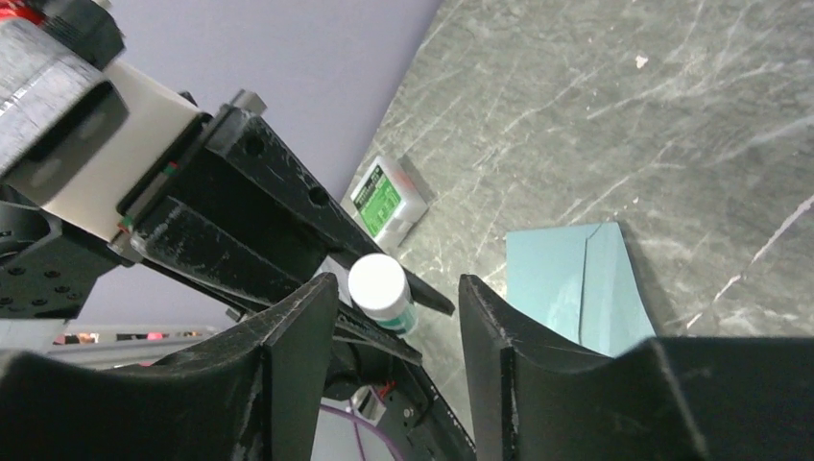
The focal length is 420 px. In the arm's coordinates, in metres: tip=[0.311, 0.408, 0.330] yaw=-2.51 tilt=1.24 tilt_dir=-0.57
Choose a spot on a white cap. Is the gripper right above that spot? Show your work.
White cap: pixel (377, 279)
Where the gripper would land: (398, 280)
Error right in the image ≈ 0.000 m
Error up in the image ≈ 0.000 m
Image right, in the arm's axes = (cos(yaw), sin(yaw)) = (cos(-2.51), sin(-2.51)) = (-0.807, -0.590)
Image up, in the arm's axes = (-sin(yaw), cos(yaw)) = (0.590, -0.807)
Move = error right × image right + error up × image up = 0.000 × (-0.807, -0.590) + 0.000 × (0.590, -0.807) = (0.000, 0.000) m
New position = tip + move = (0.311, 0.408) + (0.000, 0.000) = (0.311, 0.408) m
Length of the move = √(0.000² + 0.000²) = 0.000 m
Lined up (within 0.02 m)? 0.000 < 0.02, so yes
